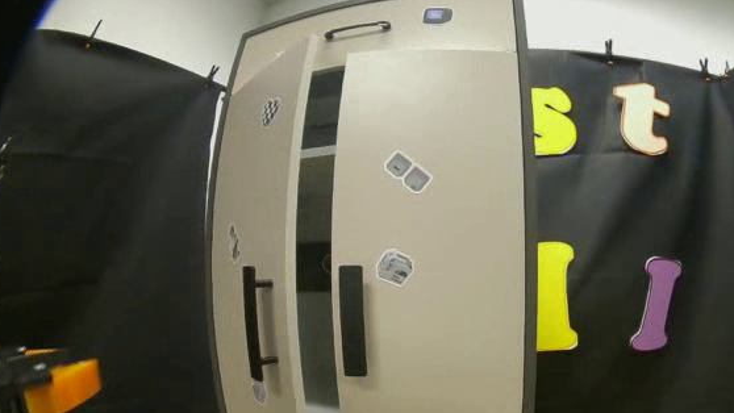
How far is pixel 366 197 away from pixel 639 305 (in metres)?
0.842

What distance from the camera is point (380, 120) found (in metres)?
0.525

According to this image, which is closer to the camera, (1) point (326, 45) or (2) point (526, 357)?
(2) point (526, 357)

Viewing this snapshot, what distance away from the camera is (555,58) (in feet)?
3.482

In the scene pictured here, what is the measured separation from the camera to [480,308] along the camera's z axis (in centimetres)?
45.3

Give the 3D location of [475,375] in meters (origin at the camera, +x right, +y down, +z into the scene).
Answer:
(0.130, 0.233, 0.435)

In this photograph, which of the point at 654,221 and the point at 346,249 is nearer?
the point at 346,249

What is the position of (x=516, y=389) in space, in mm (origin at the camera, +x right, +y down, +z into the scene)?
(182, 256, 422)

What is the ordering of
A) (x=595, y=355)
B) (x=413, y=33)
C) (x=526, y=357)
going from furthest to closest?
1. (x=595, y=355)
2. (x=413, y=33)
3. (x=526, y=357)

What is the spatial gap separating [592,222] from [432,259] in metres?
0.678

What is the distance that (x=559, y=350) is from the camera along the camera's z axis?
88.2cm

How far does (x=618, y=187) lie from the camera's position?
925 millimetres

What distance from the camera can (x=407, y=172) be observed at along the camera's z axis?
50.3 cm

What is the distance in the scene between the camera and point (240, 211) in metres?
0.588

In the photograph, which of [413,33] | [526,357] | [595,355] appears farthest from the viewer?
[595,355]

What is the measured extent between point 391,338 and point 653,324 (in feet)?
2.719

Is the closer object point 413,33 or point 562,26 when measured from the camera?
point 413,33

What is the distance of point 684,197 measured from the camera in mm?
862

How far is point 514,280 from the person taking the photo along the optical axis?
0.455 meters

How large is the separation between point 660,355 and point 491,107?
91.2cm

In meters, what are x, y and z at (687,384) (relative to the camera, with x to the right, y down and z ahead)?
(0.895, 0.519, 0.735)

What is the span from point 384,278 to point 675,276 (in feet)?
2.898

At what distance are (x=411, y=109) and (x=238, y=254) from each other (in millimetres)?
331
